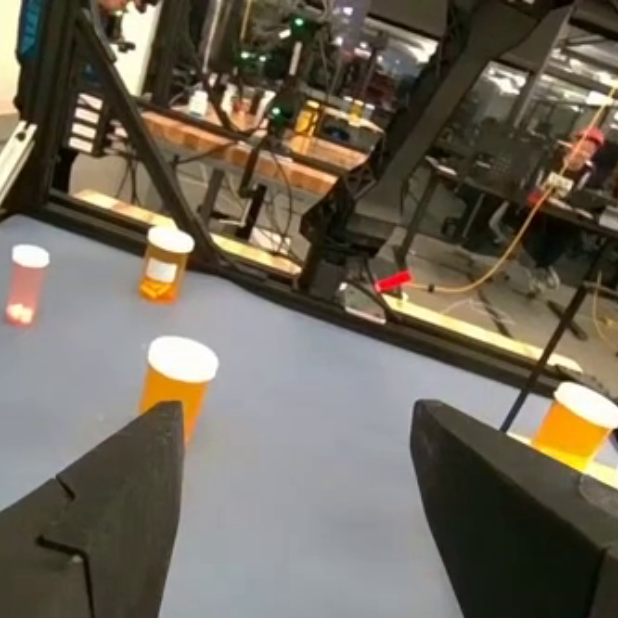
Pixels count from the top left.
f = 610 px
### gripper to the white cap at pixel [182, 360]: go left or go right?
Horizontally, the white cap at pixel [182, 360] is offset from the gripper to the left.

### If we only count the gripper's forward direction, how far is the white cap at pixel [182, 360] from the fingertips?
Only counting the approach direction, the white cap at pixel [182, 360] is forward of the fingertip plane by 26.3 cm.

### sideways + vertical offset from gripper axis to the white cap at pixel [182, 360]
To line the gripper up with the white cap at pixel [182, 360] in its own frame, it should move 5.9 cm left and 10.1 cm down.

